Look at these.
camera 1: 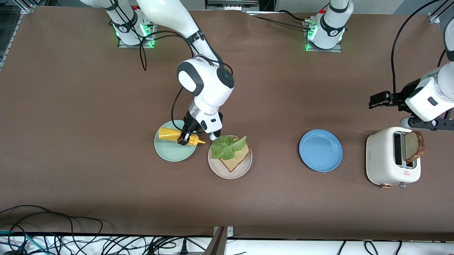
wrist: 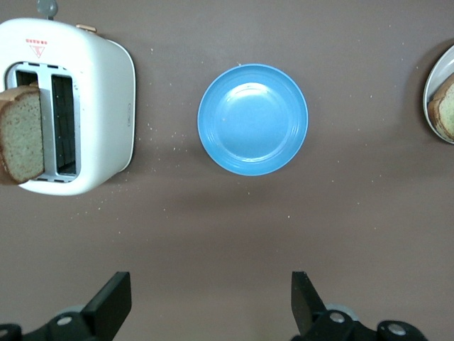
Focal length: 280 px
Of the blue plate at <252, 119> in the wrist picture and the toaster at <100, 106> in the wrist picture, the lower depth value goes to the toaster.
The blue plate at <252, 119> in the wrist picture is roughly 0.20 m across.
